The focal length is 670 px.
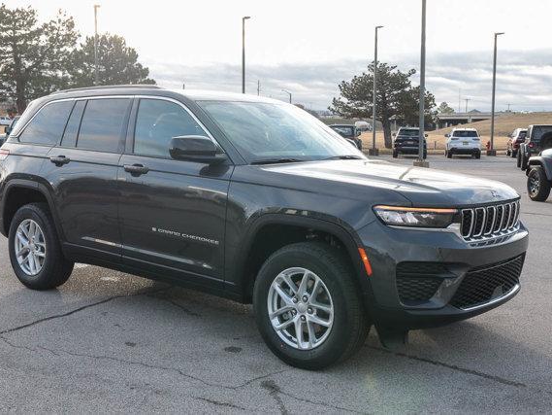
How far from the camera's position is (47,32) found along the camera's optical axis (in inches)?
2040

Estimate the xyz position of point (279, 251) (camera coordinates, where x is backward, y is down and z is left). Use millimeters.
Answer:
(-4310, 279, -25)

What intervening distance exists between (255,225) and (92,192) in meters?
1.74

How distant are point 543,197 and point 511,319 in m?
9.64

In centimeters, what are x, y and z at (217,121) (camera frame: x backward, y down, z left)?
(-485, -62, 42)

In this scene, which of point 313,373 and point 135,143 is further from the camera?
point 135,143

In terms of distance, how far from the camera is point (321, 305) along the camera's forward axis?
13.7ft

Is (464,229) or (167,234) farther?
(167,234)

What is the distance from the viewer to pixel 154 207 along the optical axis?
494 centimetres

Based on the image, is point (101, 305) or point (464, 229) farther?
point (101, 305)

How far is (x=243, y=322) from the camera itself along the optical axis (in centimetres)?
525

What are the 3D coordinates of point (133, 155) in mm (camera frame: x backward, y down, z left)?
(-5193, -397, 1102)

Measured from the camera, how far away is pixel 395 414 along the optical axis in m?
3.62

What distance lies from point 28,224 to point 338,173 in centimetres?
331

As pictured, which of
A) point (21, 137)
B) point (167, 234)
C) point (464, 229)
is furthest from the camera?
point (21, 137)

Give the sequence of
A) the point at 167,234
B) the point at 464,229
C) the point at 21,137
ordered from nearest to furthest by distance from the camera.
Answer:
the point at 464,229
the point at 167,234
the point at 21,137

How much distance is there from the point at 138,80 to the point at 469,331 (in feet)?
207

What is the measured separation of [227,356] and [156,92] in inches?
83.7

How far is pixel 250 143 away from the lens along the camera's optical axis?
4.81 metres

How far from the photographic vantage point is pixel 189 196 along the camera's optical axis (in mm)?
4713

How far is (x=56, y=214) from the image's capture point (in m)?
5.81

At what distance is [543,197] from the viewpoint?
14243 mm

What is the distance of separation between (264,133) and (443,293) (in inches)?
73.5
